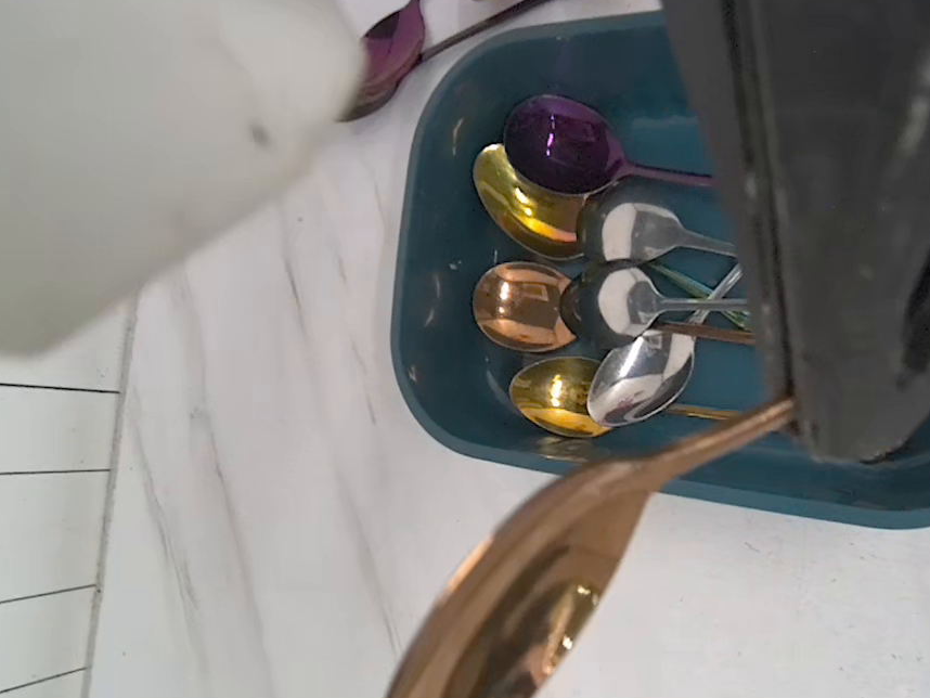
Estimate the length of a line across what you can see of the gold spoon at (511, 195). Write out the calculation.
Real size ~ 5.3 cm
Edges: (473, 171), (577, 236)
Size in the image = sqrt((577 - 473)**2 + (236 - 171)**2) = 123 px
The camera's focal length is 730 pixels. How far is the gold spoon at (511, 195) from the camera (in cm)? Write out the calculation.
Depth = focal length * real size / size in the image = 730 * 5.3 / 123 = 31.5 cm
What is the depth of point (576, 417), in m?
0.317
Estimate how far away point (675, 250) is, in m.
0.315
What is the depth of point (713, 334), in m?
0.301
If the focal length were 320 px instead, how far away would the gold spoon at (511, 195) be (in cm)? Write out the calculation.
Depth = focal length * real size / size in the image = 320 * 5.3 / 123 = 13.8 cm
